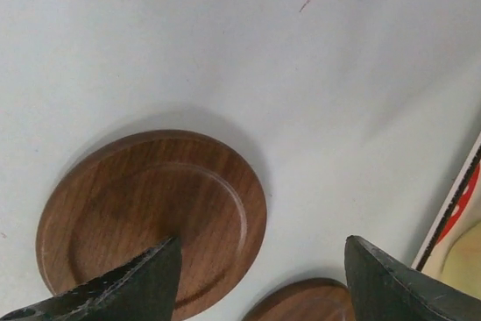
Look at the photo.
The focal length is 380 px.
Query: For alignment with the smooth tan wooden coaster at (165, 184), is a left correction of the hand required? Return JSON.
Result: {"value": true}
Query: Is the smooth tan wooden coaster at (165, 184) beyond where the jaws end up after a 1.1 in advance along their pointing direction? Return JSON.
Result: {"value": false}
